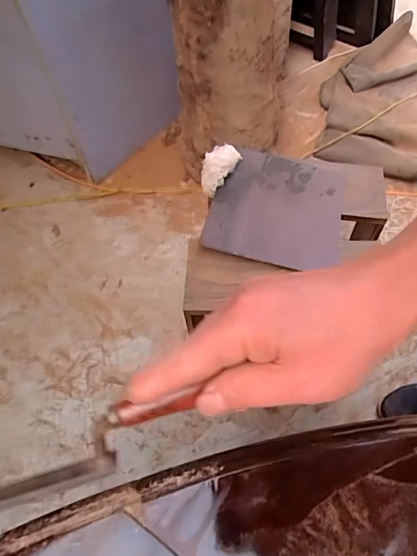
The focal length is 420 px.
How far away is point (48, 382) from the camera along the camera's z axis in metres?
1.094

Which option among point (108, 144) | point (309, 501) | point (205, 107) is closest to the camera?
point (309, 501)

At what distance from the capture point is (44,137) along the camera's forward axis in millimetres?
1264

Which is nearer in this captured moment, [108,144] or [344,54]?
[108,144]

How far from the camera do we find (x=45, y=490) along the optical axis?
9.24 inches

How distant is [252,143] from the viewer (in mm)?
1195

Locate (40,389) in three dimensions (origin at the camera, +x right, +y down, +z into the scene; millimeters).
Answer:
(-388, 256, 1094)

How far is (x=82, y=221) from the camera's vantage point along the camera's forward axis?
1.313m

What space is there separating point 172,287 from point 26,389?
1.359 feet

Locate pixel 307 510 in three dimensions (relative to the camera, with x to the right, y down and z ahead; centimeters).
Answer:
(5.7, 13.0, 24.5)

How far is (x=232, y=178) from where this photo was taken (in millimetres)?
826

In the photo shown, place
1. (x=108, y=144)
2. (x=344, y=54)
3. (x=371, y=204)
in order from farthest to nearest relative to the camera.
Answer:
1. (x=344, y=54)
2. (x=108, y=144)
3. (x=371, y=204)

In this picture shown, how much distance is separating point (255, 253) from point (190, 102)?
598 millimetres

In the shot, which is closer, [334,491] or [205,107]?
[334,491]

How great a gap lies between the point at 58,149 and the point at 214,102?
0.507 m

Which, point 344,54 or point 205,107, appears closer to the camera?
point 205,107

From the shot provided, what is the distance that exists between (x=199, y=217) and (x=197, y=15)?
0.552m

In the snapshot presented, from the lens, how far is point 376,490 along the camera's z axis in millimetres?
246

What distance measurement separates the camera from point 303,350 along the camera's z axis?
7.75 inches

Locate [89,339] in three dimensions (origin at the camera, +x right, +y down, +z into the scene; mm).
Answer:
(-292, 148, 1143)

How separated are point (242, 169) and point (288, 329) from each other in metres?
0.687

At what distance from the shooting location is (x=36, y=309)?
46.41 inches

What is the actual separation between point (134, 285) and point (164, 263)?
103 mm
